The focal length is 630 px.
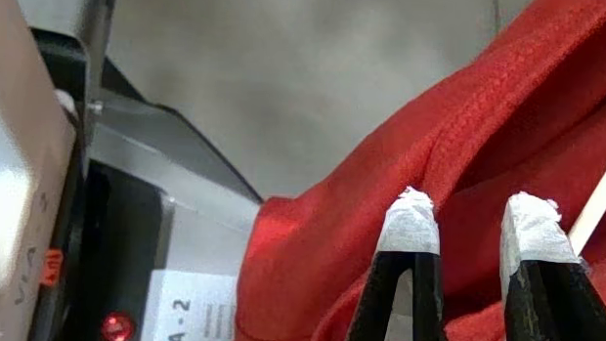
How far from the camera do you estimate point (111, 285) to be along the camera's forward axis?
1.843 feet

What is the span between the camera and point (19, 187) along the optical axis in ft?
1.089

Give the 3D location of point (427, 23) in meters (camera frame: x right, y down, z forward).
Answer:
(0.202, -0.234, 1.024)

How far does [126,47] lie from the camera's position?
915 millimetres

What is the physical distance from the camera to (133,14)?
94.1cm

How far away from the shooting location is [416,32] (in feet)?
3.325

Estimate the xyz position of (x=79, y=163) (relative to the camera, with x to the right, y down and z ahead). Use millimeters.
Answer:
(-131, -2, 410)

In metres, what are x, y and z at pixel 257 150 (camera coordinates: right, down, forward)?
(-0.057, -0.024, 0.882)

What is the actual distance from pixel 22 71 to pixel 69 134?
0.093 m

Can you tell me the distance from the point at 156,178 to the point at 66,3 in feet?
0.715

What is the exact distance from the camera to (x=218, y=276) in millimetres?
574

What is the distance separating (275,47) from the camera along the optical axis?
95.9 cm

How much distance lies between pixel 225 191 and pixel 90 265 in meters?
0.131

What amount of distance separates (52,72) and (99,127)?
8.11 inches

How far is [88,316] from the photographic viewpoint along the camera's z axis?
549mm

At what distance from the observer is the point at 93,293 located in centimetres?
55.8

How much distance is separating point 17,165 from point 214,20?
672 mm
